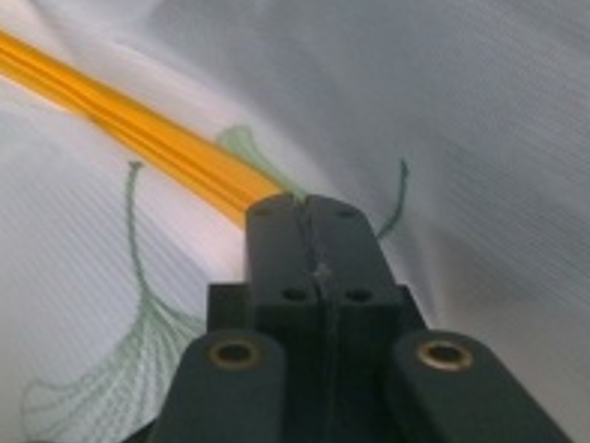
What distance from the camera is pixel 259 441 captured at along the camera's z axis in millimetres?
58

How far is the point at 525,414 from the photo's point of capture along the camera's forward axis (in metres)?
0.06

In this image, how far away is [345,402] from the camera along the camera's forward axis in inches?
3.09

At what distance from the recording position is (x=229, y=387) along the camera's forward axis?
6.5 cm

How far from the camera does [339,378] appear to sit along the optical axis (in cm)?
7.9

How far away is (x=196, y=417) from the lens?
60 mm
